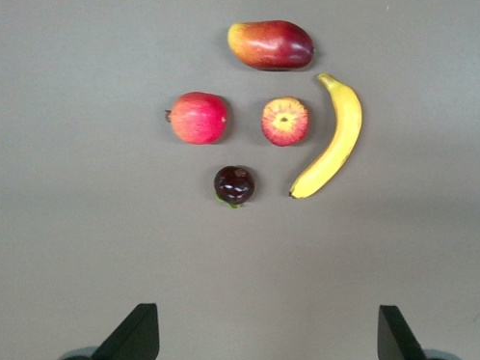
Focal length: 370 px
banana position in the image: <335, 141>
